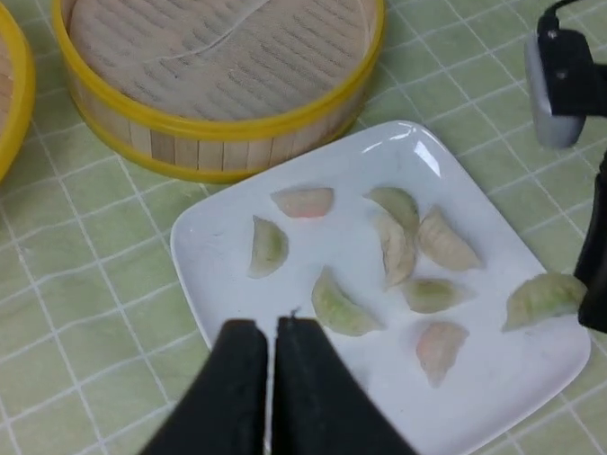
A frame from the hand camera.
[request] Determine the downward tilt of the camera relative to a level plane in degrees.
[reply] 61
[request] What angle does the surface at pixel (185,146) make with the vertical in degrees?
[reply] 1
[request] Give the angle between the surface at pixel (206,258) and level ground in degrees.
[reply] 22
